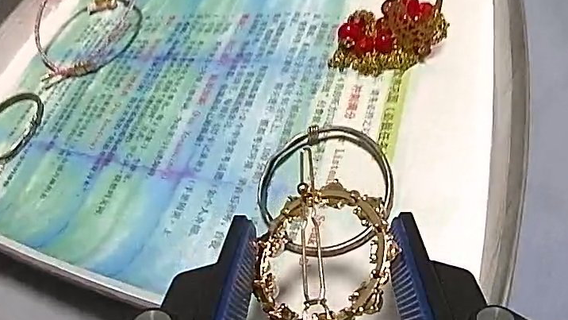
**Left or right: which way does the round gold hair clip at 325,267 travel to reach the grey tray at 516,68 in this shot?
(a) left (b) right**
(b)

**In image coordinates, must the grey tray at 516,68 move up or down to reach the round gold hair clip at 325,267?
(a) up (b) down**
(b)

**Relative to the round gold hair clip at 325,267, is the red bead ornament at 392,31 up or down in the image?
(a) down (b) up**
(b)

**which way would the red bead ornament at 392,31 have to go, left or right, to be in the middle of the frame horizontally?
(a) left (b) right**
(a)

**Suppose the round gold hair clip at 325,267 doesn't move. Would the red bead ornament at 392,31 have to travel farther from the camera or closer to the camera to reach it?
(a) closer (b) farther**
(a)

